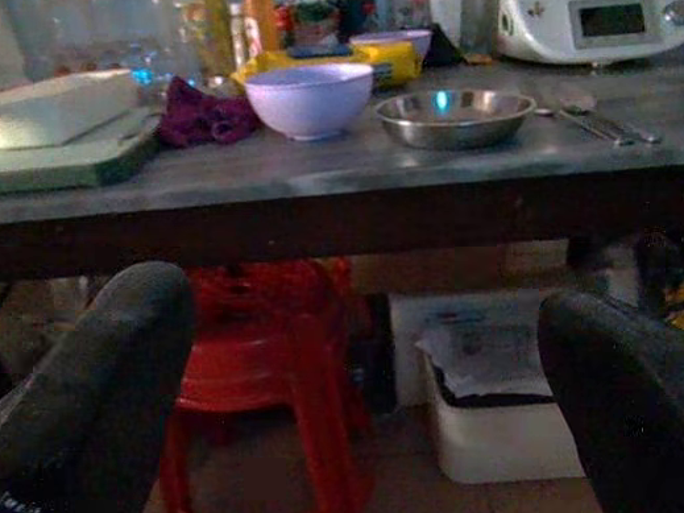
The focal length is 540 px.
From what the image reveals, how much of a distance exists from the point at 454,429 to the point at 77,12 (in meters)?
1.029

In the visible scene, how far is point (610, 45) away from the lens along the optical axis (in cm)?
78.5

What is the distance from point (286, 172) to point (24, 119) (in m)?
0.283

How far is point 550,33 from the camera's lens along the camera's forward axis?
0.798 meters

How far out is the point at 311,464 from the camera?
78.2 cm

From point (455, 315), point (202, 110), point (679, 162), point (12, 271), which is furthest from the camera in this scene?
point (455, 315)

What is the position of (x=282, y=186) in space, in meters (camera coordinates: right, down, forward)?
(-0.052, -0.061, 0.466)

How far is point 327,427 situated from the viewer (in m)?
0.768

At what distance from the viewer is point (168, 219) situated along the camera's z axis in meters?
0.491

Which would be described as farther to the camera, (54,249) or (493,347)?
(493,347)

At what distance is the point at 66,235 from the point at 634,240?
92.7 cm

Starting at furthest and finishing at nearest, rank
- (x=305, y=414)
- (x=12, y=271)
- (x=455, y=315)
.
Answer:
(x=455, y=315)
(x=305, y=414)
(x=12, y=271)

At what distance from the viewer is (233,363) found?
0.720 meters

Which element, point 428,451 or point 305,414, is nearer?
point 305,414

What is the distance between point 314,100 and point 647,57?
0.556 meters

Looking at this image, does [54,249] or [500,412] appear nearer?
[54,249]

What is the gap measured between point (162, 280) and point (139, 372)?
2.1cm

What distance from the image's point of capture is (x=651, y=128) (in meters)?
0.506

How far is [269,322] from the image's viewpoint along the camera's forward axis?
74.2cm

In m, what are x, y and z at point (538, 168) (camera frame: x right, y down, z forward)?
(0.167, -0.075, 0.459)

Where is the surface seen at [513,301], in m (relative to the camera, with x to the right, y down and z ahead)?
(0.327, 0.086, 1.026)

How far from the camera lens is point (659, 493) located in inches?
2.68
